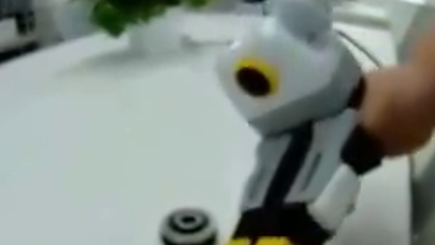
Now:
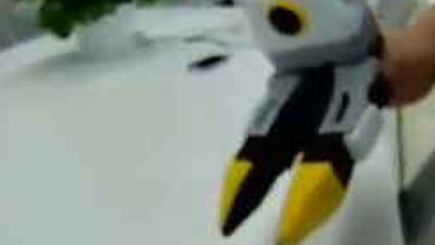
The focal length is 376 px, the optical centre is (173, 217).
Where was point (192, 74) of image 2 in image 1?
hidden
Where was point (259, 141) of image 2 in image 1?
moved
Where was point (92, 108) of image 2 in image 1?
[141, 98]
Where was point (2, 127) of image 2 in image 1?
[58, 111]
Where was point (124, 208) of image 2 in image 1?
[166, 176]
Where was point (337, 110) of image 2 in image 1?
moved
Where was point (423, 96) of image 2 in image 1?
moved
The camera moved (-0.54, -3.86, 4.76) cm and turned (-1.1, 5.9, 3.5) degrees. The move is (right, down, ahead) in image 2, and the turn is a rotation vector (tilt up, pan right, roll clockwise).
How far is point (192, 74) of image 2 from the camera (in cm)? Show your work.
Same point in image 1: hidden, so can't triangulate
Depth ~ 64.7 cm
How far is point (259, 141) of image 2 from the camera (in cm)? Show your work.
Same point in image 1: it moved, so can't triangulate
Depth ~ 23.0 cm
